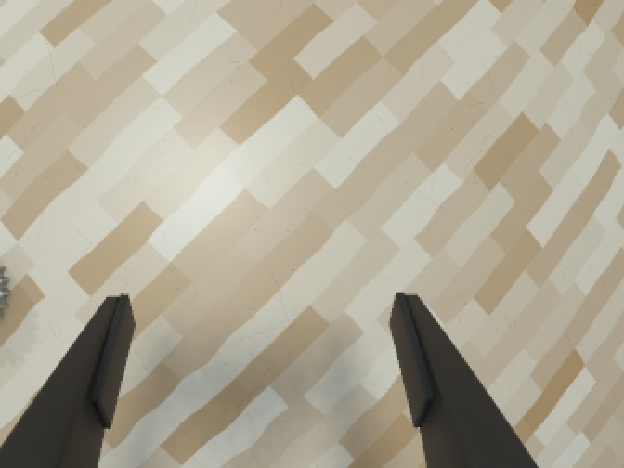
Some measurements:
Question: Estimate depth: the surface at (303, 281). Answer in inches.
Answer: Around 9.1 in

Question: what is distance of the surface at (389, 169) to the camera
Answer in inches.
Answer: Around 9.5 in

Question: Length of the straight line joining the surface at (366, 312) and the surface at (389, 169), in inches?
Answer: Around 2.7 in

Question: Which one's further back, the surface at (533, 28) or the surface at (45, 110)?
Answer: The surface at (533, 28)

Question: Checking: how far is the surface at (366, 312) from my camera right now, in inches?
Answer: Around 9.3 in

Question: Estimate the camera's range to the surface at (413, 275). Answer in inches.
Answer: Around 9.5 in

